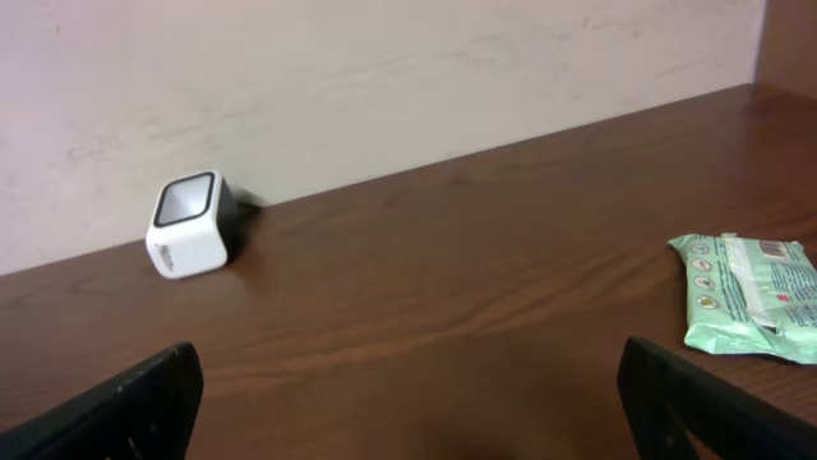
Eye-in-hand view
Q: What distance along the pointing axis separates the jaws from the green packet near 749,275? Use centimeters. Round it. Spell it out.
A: Seventeen centimetres
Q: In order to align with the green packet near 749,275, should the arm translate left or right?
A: Right
